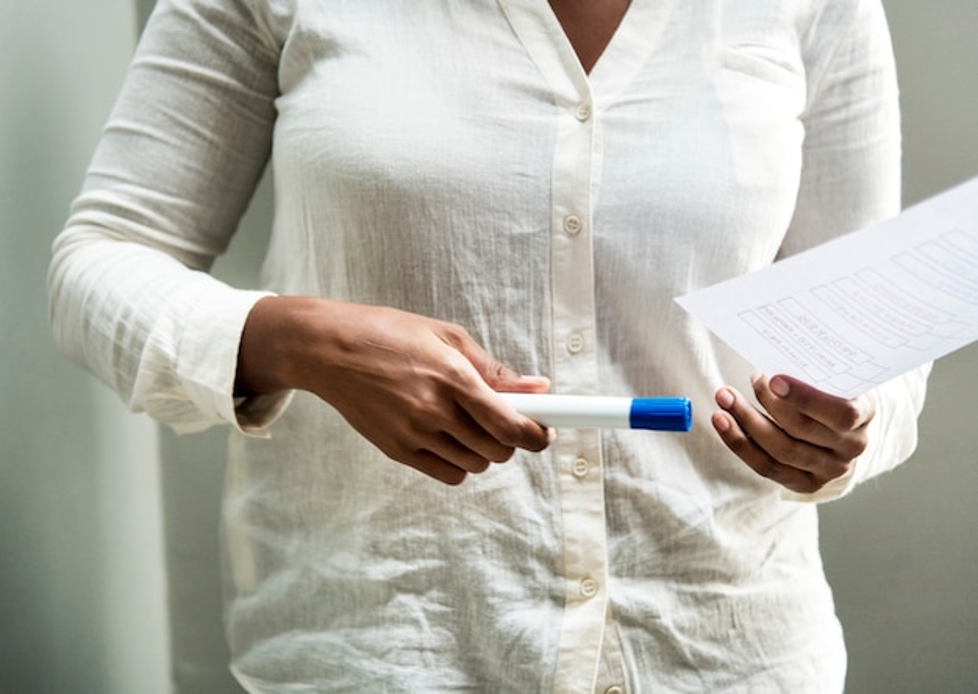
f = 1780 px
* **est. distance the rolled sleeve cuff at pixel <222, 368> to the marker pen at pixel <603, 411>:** 9.7 inches
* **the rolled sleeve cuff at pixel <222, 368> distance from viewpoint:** 41.7 inches
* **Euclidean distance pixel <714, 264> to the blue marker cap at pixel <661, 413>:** 8.4 inches
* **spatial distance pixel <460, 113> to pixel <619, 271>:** 5.5 inches
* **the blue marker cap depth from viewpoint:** 36.9 inches
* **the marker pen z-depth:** 37.3 inches
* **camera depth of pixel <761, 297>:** 38.6 inches
